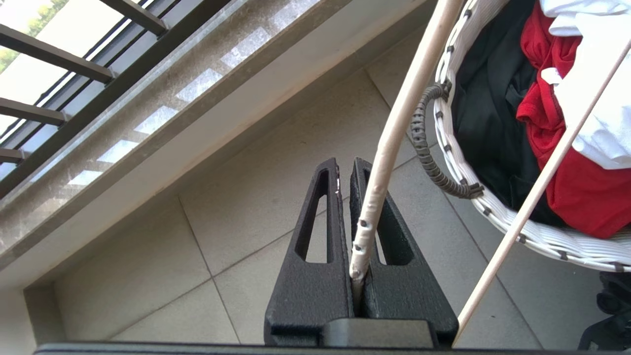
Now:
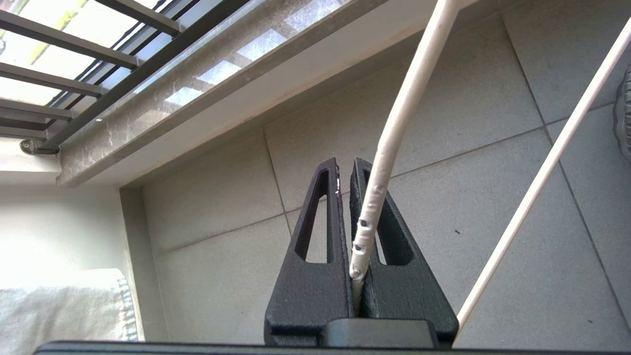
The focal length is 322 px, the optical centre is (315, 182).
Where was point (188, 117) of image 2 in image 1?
[89, 200]
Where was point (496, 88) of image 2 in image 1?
[375, 128]
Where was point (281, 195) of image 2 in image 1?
[206, 260]
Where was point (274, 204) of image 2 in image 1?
[200, 271]
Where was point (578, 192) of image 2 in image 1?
[458, 205]
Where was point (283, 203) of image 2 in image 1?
[209, 267]
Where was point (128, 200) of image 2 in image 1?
[36, 300]
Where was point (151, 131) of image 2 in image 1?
[48, 222]
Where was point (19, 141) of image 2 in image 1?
out of view
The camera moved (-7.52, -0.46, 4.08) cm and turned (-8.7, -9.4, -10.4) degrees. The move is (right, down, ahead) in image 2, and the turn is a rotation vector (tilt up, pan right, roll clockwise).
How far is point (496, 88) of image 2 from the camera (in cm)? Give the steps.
Same point in image 1: (375, 128)
Lens distortion: small
Without the rotation = (375, 128) rotated by (8.7, 9.4, 10.4) degrees = (449, 90)
Parallax in x = 449 - 496 = -47 px
Pixels from centre = 449 - 315 = 134 px
Depth = (focal length * move right - pixels from centre * move ahead) / parallax = (322 * (-7.52) - 134 * 4.08) / (-47) = (-2421.44 - 546.72) / (-47) = -2968.16 / (-47) = 63.2 cm
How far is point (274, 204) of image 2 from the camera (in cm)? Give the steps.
Same point in image 1: (200, 271)
Lens distortion: small
Without the rotation = (200, 271) rotated by (8.7, 9.4, 10.4) degrees = (250, 202)
Parallax in x = 250 - 274 = -24 px
Pixels from centre = 250 - 315 = -65 px
Depth = (focal length * move right - pixels from centre * move ahead) / parallax = (322 * (-7.52) - (-65) * 4.08) / (-24) = (-2421.44 - (-265.2)) / (-24) = -2156.24 / (-24) = 89.8 cm
